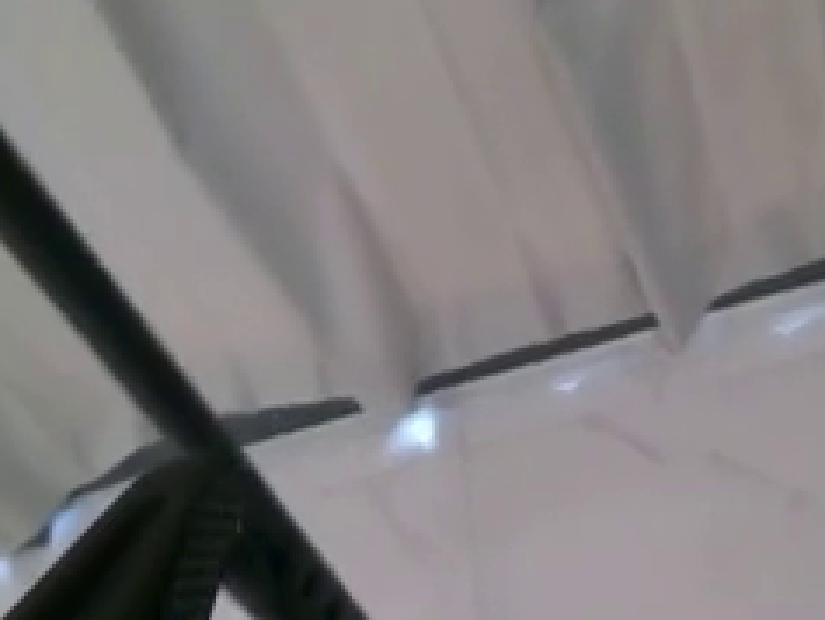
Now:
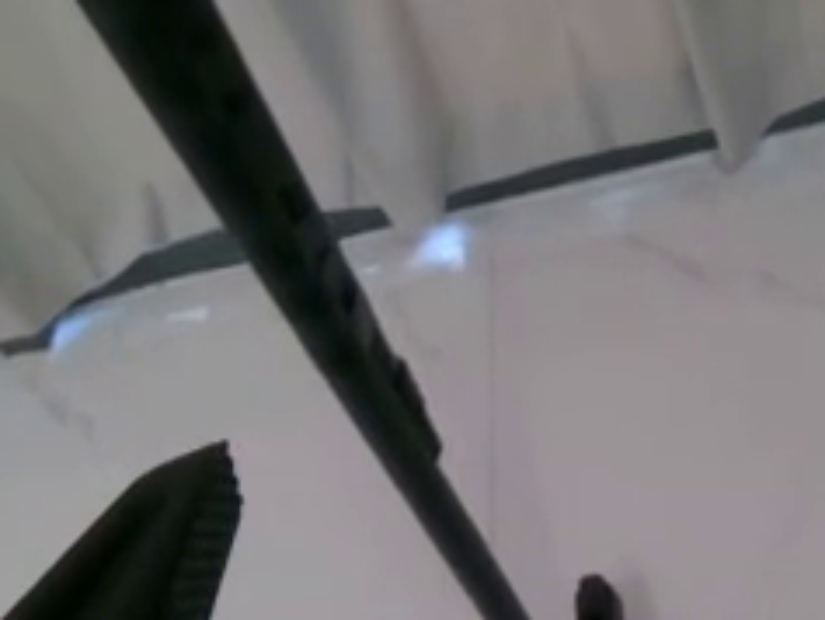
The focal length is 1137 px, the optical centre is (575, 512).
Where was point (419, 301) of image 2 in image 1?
[398, 487]
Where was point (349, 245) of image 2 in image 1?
[327, 433]
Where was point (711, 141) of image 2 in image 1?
[654, 322]
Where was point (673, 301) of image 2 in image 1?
[634, 481]
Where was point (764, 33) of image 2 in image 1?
[696, 228]
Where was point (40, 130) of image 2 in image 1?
[27, 352]
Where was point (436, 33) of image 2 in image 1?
[397, 245]
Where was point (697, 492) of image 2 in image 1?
out of view
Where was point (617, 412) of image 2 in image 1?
[594, 595]
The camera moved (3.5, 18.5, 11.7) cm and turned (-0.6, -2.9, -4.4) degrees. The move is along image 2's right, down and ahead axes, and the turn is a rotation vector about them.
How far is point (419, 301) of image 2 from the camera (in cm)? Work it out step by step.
In image 1: (398, 487)
Lens distortion: small
Corrected for the turn = (398, 487) rotated by (0.6, 2.9, 4.4) degrees = (459, 464)
Disparity in y = 464 - 301 = 163 px
Pixels from centre = 464 - 512 = -48 px
Depth = (focal length · move down - pixels from centre · move ahead) / disparity = (1137 · 18.5 - (-48) · 11.7) / 163 = (21034.5 - (-561.6)) / 163 = 21596.1 / 163 = 132.5 cm
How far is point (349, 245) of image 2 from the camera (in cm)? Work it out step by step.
In image 1: (327, 433)
Lens distortion: small
Corrected for the turn = (327, 433) rotated by (0.6, 2.9, 4.4) degrees = (394, 405)
Disparity in y = 405 - 245 = 160 px
Pixels from centre = 405 - 512 = -107 px
Depth = (focal length · move down - pixels from centre · move ahead) / disparity = (1137 · 18.5 - (-107) · 11.7) / 160 = (21034.5 - (-1251.9)) / 160 = 22286.4 / 160 = 139.3 cm
